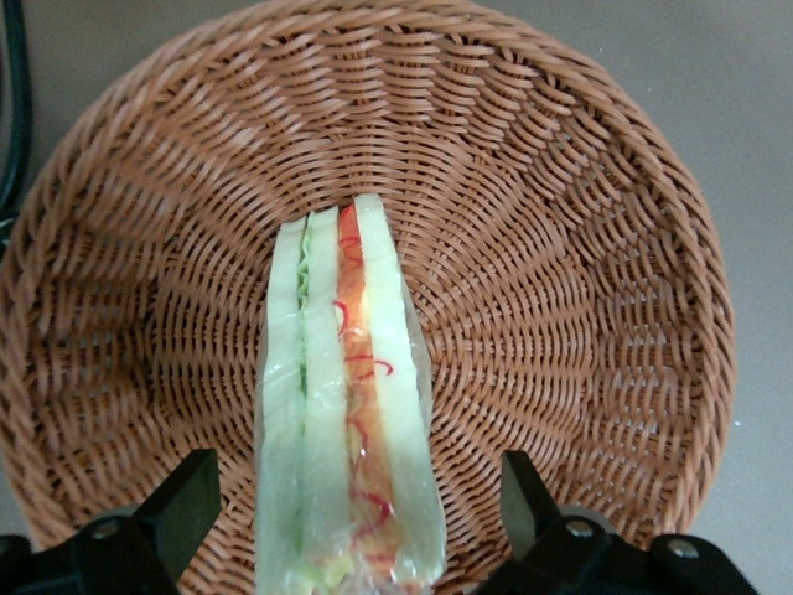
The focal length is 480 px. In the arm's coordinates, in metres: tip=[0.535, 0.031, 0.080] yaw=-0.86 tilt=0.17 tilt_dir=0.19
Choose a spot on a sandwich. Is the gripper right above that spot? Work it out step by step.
Sandwich: pixel (350, 422)
Spot straight below the gripper: (364, 457)
Error right in the picture ≈ -0.004 m
Error up in the picture ≈ 0.020 m
Picture right, in the arm's axes = (cos(yaw), sin(yaw)) = (cos(-0.86), sin(-0.86)) = (0.652, -0.758)
Picture up, in the arm's axes = (-sin(yaw), cos(yaw)) = (0.758, 0.652)
Move = error right · picture right + error up · picture up = -0.004 · (0.652, -0.758) + 0.020 · (0.758, 0.652) = (0.013, 0.016) m
Goal = tip + move = (0.535, 0.031) + (0.013, 0.016) = (0.548, 0.047) m
Distance to move = √(0.013² + 0.016²) = 0.021 m
Lined up (within 0.02 m)? 0.021 ≥ 0.02, so no
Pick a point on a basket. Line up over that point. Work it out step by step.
Basket: pixel (595, 236)
Spot straight below the gripper: (364, 457)
Error right in the picture ≈ 0.110 m
Error up in the picture ≈ 0.082 m
Picture right, in the arm's axes = (cos(yaw), sin(yaw)) = (cos(-0.86), sin(-0.86)) = (0.652, -0.758)
Picture up, in the arm's axes = (-sin(yaw), cos(yaw)) = (0.758, 0.652)
Move = error right · picture right + error up · picture up = 0.110 · (0.652, -0.758) + 0.082 · (0.758, 0.652) = (0.134, -0.030) m
Goal = tip + move = (0.535, 0.031) + (0.134, -0.030) = (0.669, 0.001) m
Distance to move = √(0.134² + (-0.030)²) = 0.137 m
Lined up before moving (within 0.02 m)? 0.137 ≥ 0.02, so no
